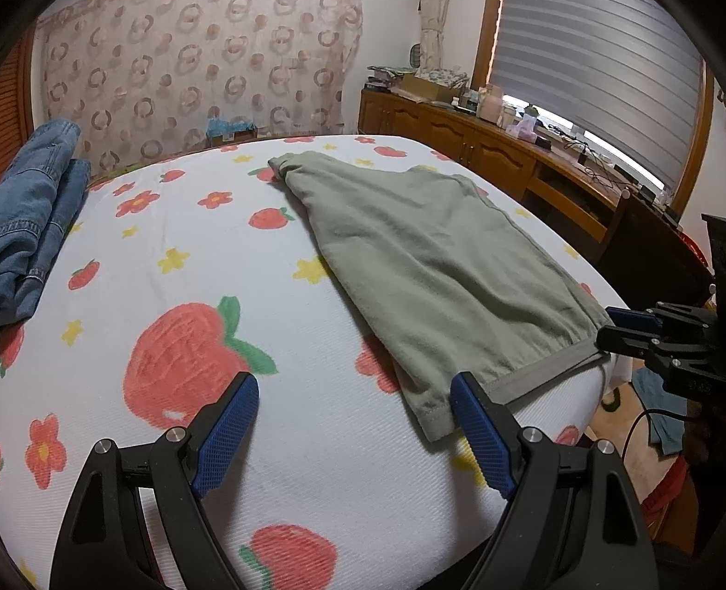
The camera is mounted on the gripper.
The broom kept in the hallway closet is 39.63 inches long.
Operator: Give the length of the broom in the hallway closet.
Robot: 39.63 inches
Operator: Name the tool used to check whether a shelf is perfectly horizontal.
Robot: A spirit level
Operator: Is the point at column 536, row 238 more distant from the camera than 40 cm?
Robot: Nope.
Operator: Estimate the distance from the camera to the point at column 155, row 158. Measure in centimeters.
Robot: Its depth is about 135.5 cm.
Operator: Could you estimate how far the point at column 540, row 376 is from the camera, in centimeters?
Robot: Roughly 13.0 cm from the viewpoint.
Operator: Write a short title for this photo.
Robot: Robot grippers handling laundry
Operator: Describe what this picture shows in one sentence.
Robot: A black gripper with blue pads reaches over a white surface printed with strawberries and flowers, where a grey-green garment lies near some folded denim and a second gripper is at the right.
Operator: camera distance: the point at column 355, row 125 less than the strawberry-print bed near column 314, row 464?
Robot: Nope.
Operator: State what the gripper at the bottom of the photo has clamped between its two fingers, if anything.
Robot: Nothing, its fingers are open
